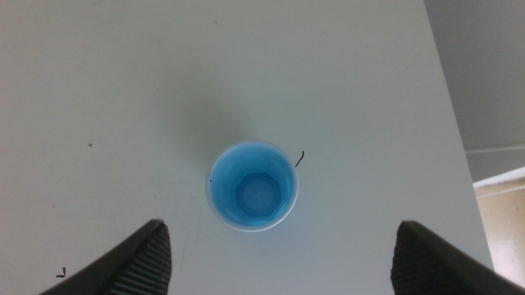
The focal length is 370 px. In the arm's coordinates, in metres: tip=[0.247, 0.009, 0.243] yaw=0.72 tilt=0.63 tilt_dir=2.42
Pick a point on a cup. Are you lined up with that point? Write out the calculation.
Cup: pixel (252, 186)
Going straight down, the gripper lands at: (293, 248)
Gap right in the picture ≈ -0.040 m
Gap up in the picture ≈ 0.058 m
Picture right, in the arm's axes = (cos(yaw), sin(yaw)) = (cos(0.72), sin(0.72)) = (0.752, 0.659)
Picture up, in the arm's axes = (-sin(yaw), cos(yaw)) = (-0.659, 0.752)
Move = gap right × picture right + gap up × picture up = -0.040 × (0.752, 0.659) + 0.058 × (-0.659, 0.752) = (-0.068, 0.017) m
Target = tip + move = (0.247, 0.009) + (-0.068, 0.017) = (0.179, 0.026) m
Length of the move = √((-0.068)² + 0.017²) = 0.070 m
Lined up (within 0.02 m)? 0.070 ≥ 0.02, so no
